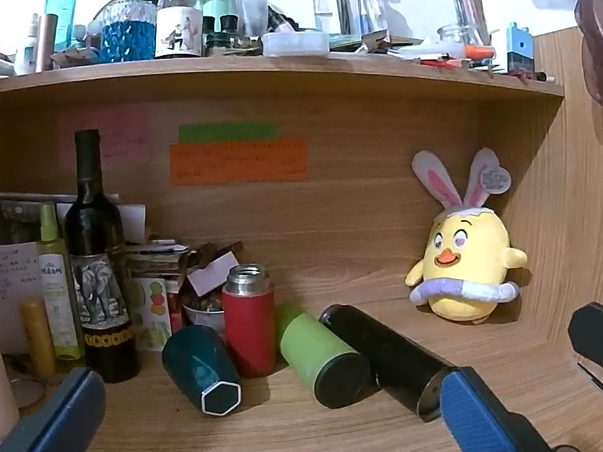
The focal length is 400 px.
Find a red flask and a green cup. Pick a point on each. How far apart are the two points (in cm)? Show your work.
Red flask: pixel (248, 321), depth ≈ 44.2 cm
Green cup: pixel (319, 357), depth ≈ 39.6 cm
Offset in the image plane ≈ 8.0 cm
Depth offset = 44.2 - 39.6 = 4.6 cm
Total distance = √(offset in the image plane² + depth offset²) = √(8.0² + 4.6²) = 9.2 cm
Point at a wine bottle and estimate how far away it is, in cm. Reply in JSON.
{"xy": [96, 259], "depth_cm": 40.1}
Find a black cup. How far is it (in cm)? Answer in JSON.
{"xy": [385, 360], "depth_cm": 39.7}
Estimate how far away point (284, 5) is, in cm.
54.9
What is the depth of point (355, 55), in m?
0.371
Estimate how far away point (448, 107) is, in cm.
61.0
